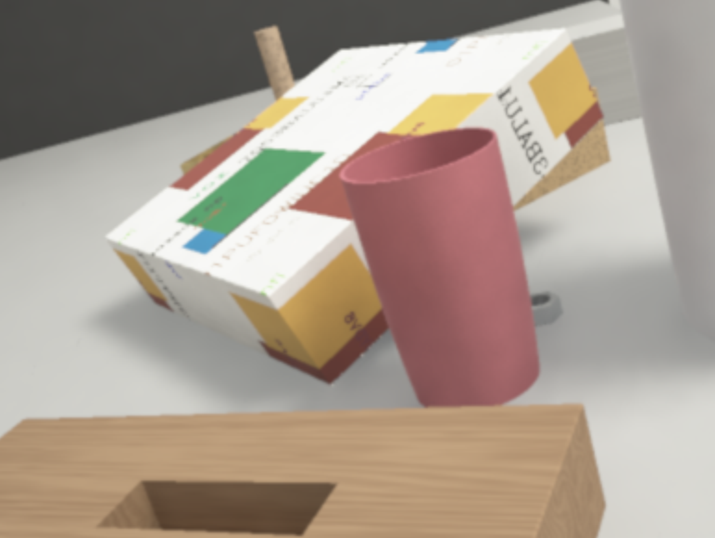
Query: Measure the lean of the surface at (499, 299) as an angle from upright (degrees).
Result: 3
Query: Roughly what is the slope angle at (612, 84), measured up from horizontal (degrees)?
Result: 90
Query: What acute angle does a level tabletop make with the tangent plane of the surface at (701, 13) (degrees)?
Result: 89
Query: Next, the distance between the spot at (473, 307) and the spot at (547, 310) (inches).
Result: 2.5
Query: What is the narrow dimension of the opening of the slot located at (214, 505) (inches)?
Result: 0.7
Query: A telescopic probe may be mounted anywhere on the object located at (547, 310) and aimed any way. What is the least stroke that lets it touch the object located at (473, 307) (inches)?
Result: 0.6
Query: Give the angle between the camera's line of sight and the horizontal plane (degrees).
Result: 19
